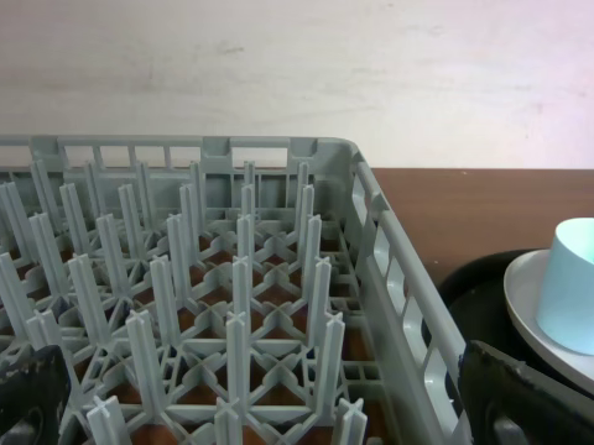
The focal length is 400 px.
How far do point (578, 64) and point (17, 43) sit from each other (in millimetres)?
790

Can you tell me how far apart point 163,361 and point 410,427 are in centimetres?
16.4

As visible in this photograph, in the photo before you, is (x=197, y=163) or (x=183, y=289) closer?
(x=183, y=289)

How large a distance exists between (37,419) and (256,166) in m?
0.386

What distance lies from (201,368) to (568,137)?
2.147 feet

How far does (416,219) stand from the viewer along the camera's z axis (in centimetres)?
50.7

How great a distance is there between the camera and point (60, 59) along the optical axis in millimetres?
544

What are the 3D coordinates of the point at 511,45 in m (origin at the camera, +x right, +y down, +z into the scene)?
(0.294, -0.244, 0.573)

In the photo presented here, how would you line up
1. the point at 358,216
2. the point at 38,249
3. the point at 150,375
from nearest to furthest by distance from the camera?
the point at 150,375 → the point at 38,249 → the point at 358,216

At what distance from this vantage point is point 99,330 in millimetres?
279

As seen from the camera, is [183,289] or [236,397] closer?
[236,397]

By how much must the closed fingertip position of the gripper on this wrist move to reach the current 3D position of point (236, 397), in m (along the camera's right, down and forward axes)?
(-0.028, 0.071, 0.144)

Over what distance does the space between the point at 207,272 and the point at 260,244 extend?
0.237 feet

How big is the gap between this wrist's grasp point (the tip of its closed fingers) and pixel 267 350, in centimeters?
20.9

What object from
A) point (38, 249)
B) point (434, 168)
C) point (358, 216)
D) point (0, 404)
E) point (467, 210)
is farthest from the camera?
point (434, 168)

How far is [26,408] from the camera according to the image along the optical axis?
75 millimetres

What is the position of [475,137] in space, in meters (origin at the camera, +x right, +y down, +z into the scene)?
(0.273, -0.130, 0.637)

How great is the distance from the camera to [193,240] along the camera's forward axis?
1.270ft

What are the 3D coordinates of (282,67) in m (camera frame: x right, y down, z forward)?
(-0.021, -0.220, 0.568)

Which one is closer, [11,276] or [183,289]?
[11,276]

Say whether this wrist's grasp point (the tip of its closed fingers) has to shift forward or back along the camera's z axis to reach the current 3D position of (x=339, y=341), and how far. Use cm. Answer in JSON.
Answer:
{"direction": "forward", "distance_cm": 13.6}

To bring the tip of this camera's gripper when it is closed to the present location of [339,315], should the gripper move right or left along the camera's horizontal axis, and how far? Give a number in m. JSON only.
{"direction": "right", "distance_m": 0.032}

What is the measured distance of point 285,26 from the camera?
544 millimetres

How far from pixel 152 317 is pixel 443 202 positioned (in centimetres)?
40.5

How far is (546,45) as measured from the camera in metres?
0.576

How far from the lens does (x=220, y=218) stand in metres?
0.460

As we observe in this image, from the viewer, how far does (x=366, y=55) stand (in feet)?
1.857
